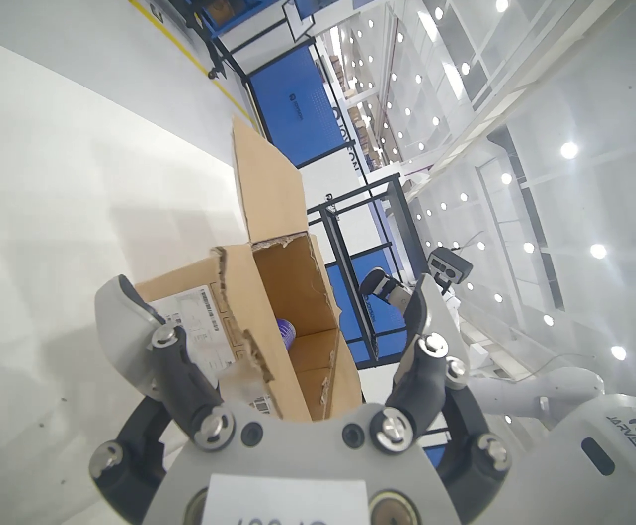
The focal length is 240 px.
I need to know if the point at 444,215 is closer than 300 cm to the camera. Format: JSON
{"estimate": false}
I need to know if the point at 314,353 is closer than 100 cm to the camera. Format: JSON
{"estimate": true}
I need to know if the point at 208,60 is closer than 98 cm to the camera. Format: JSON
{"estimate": false}
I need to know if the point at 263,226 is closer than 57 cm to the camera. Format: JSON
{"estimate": true}
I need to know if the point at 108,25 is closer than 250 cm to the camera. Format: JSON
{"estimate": true}
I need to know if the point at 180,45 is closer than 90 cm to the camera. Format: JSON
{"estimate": false}
